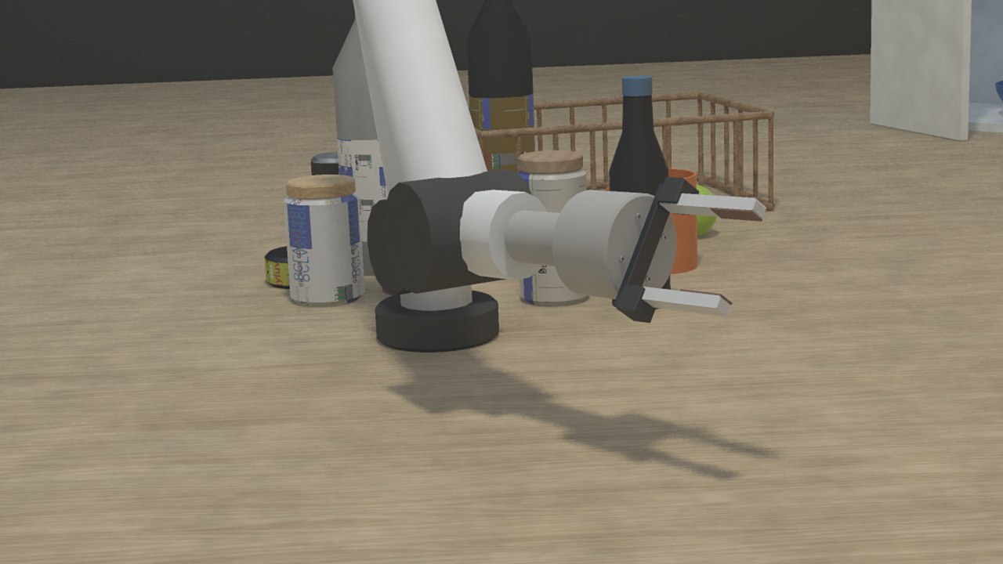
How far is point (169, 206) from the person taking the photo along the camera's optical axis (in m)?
2.33

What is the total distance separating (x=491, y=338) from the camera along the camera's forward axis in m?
1.51

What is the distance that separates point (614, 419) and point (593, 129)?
2.668 ft

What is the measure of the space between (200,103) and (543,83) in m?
0.81

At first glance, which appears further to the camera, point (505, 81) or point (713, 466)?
point (505, 81)

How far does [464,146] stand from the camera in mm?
1325

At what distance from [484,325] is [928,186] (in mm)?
980

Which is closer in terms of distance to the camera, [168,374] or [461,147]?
[461,147]

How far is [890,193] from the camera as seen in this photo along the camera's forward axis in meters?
2.20

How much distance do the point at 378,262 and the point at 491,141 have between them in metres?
0.67

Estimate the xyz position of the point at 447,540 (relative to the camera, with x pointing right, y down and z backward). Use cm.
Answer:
(-3.5, 16.7, -103.6)

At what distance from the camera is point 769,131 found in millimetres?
2085

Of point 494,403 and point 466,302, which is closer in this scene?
point 494,403

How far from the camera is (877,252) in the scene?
6.027 ft

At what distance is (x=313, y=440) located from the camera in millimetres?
1248

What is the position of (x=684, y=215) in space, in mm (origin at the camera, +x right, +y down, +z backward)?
(201, -73, -1761)

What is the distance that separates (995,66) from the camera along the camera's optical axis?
2.99 metres
